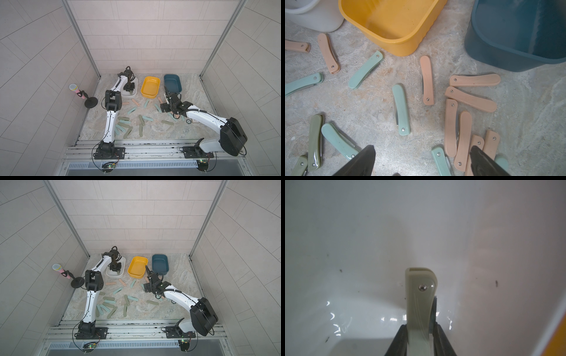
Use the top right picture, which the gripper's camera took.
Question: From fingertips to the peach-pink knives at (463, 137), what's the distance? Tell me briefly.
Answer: The peach-pink knives at (463, 137) is 12.1 cm away.

